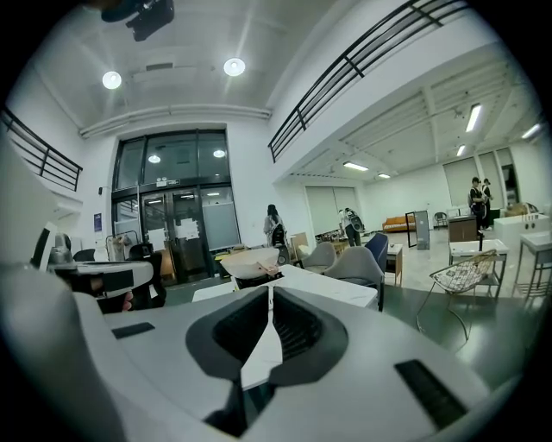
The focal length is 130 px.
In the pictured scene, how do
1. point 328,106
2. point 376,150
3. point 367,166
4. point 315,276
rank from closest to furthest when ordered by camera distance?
point 315,276, point 328,106, point 376,150, point 367,166

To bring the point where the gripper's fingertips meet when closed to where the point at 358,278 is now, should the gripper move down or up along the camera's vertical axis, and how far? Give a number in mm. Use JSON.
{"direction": "down", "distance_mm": 409}

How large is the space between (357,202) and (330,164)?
2.982 meters

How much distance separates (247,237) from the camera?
3.275 m

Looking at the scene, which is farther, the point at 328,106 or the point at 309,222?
the point at 309,222

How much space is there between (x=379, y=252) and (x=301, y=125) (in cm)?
279.1

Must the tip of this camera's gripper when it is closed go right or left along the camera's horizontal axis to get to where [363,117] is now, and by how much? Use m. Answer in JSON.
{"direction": "right", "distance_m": 1.253}

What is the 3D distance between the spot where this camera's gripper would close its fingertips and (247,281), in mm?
548

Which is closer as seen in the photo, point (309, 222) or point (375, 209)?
point (309, 222)

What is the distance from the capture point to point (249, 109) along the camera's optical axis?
3117 millimetres

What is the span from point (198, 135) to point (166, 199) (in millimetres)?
2134

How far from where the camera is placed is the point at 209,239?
123.62 inches

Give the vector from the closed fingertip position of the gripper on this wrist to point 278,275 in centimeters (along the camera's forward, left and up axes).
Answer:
(50.1, -3.3, -20.8)

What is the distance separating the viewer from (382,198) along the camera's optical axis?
467.3 centimetres

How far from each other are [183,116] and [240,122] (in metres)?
1.731

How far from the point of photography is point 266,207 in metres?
3.505

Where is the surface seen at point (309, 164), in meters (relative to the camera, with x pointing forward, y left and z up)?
(3.199, -0.962, 1.528)

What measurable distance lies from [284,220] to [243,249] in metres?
1.430

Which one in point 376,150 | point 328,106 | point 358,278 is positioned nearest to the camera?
point 358,278

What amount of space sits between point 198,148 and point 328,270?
4252 mm

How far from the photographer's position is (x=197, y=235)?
301.4 cm

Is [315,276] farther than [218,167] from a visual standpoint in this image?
No

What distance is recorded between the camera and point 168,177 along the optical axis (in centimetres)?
280.5

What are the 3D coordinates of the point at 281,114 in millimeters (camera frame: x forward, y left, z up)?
(2973, -244, 2969)

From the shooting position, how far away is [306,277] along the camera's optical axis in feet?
2.232

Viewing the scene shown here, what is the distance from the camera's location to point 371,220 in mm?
5267

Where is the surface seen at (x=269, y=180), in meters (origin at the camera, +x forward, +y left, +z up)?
(3.614, 0.092, 1.185)
